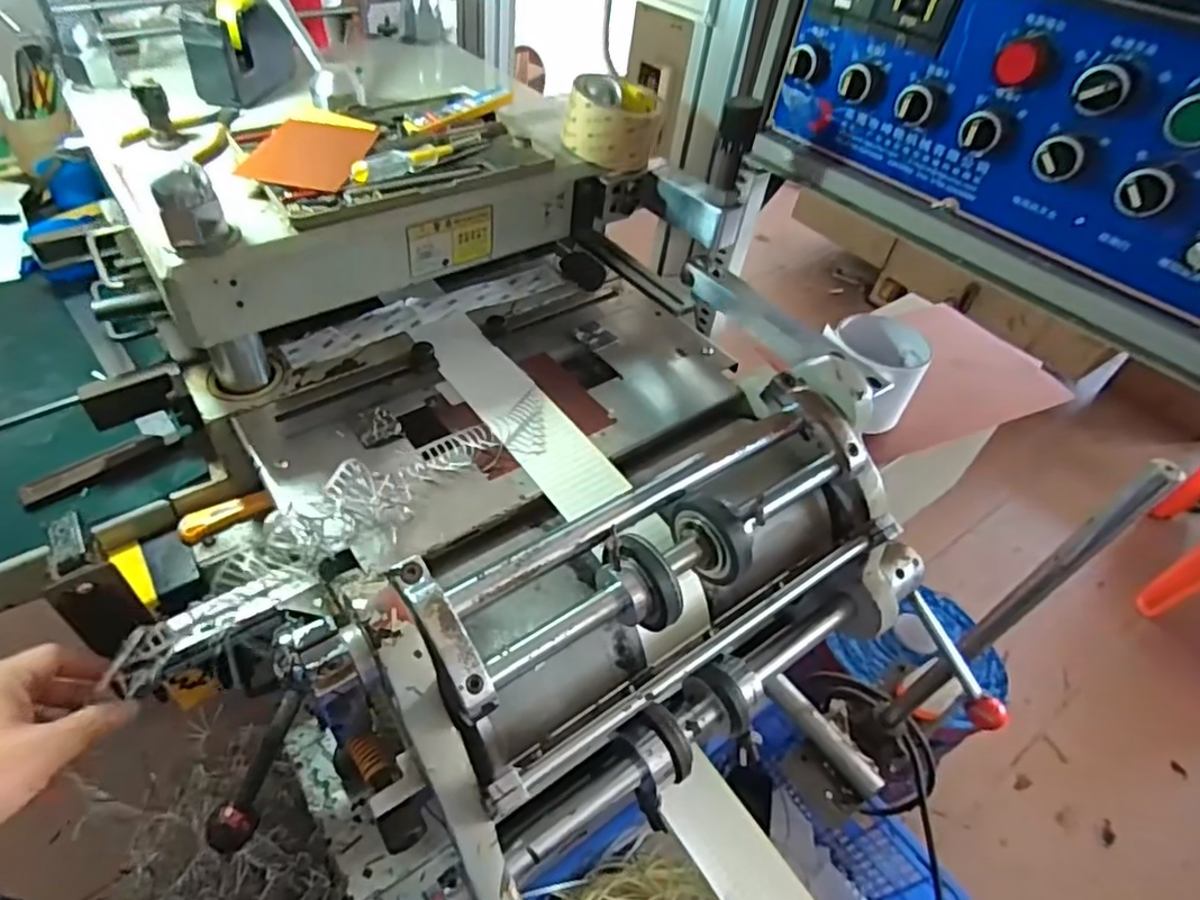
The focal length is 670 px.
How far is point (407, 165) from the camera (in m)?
0.58
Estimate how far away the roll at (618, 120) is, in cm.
65.4
